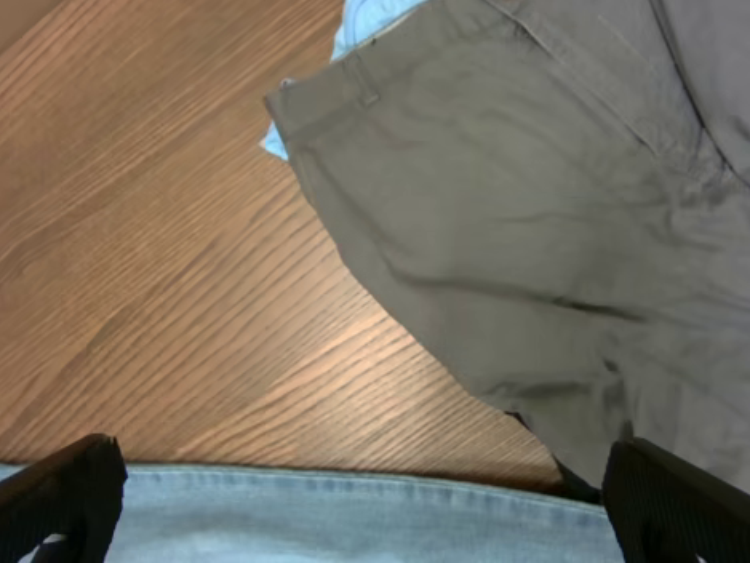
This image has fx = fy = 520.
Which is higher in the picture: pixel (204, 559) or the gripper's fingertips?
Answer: The gripper's fingertips.
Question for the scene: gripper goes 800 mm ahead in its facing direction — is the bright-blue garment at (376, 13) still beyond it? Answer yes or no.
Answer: No.
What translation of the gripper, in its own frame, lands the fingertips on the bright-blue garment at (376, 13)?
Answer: 7 mm to the right, then 87 mm up, then 348 mm forward.
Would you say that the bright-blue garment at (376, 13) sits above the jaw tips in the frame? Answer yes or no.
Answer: Yes.
